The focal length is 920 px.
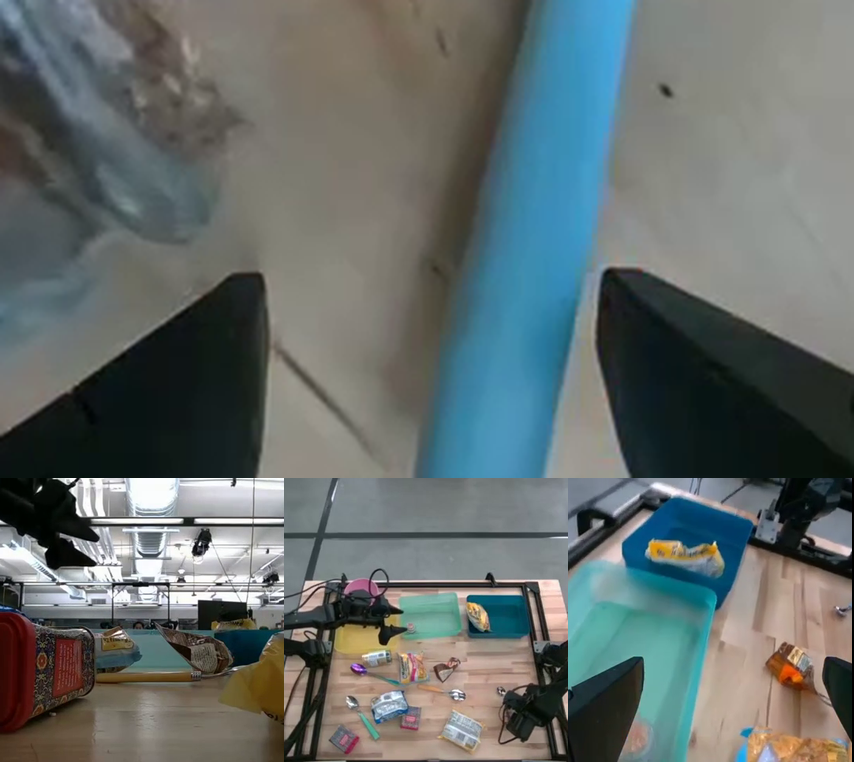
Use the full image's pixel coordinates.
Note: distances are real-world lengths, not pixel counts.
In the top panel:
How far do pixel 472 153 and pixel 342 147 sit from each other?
1.5 cm

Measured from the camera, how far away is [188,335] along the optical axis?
0.287ft

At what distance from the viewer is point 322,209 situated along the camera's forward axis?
0.110 m

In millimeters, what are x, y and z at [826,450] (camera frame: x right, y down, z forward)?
(30, 16, 73)

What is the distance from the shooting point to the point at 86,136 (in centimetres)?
6.9

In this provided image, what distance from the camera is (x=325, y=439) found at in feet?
0.416

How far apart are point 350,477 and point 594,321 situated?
4.0 cm

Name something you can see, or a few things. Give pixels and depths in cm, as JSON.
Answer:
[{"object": "blue-handled utensil", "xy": [528, 231], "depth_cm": 10.2}]

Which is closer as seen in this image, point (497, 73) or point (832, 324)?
point (497, 73)

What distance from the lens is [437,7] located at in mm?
100

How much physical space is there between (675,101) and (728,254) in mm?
23

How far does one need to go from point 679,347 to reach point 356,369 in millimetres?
44

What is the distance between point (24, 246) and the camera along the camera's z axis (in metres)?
0.072

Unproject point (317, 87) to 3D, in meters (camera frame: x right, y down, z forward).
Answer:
(-0.012, -0.017, 0.102)

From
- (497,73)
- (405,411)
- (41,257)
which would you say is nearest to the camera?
(41,257)

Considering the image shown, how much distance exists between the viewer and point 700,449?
0.306 ft

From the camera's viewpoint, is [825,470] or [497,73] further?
[497,73]

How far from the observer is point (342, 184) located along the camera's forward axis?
108 millimetres
